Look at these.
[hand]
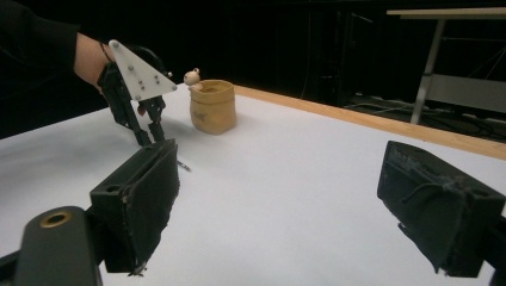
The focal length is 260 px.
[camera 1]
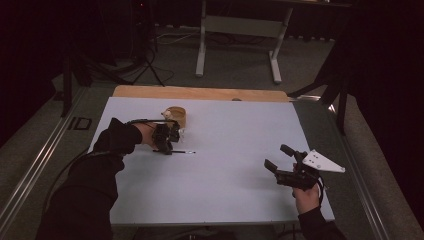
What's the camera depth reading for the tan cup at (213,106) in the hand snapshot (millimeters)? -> It's about 423 millimeters away.
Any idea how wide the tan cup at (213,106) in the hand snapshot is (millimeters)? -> Close to 76 millimeters.
